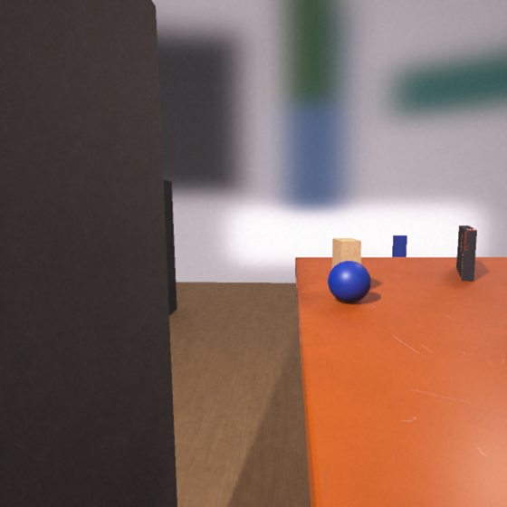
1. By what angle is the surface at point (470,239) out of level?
90°
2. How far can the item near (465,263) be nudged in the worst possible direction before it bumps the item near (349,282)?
17.5 cm
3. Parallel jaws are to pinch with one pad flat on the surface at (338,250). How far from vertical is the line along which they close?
90°
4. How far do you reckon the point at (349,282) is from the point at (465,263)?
21.3 cm
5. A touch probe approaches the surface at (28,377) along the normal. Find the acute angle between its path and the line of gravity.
90°
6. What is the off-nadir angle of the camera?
83°
